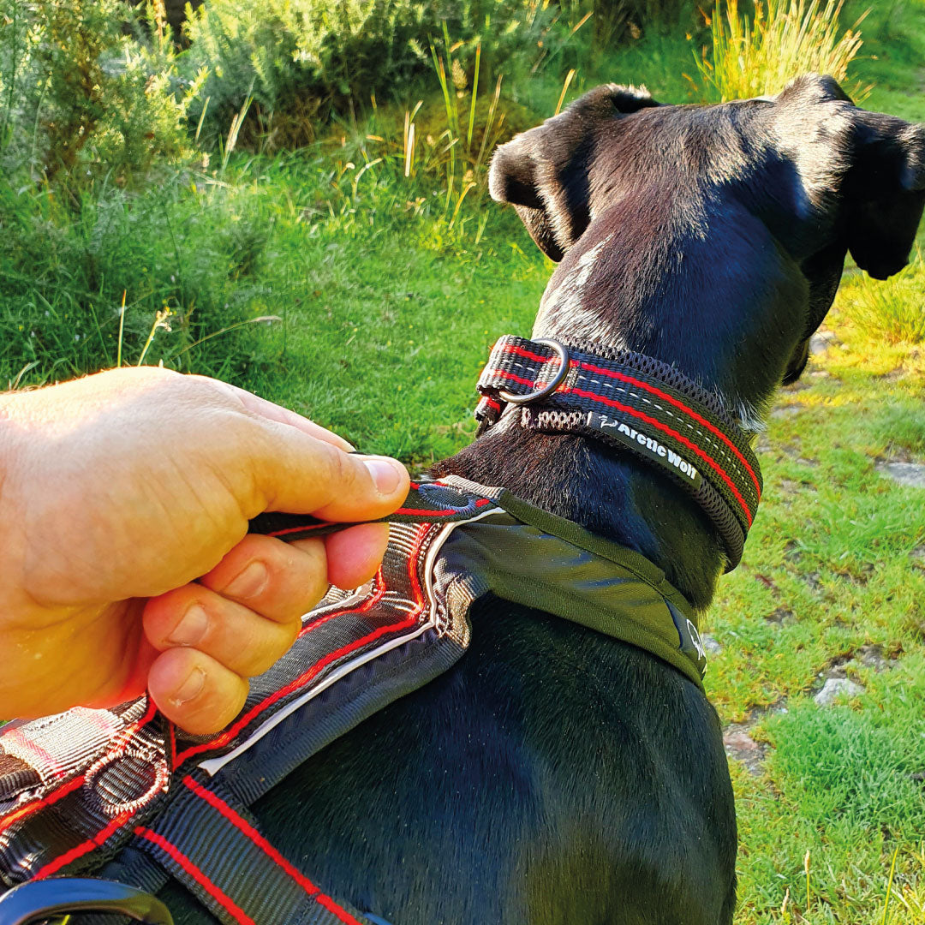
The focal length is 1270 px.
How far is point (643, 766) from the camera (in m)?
0.548
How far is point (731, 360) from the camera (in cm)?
66.4
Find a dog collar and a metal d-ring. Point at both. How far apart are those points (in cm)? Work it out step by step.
Dog collar: pixel (631, 418), depth ≈ 60.3 cm
Metal d-ring: pixel (550, 384), depth ≈ 60.9 cm
Gap across the image ≈ 4.2 cm
Depth gap = 60.9 - 60.3 = 0.6 cm
Straight-line distance = √(gap across the image² + depth gap²) = √(4.2² + 0.6²) = 4.2 cm
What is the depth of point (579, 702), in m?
0.540
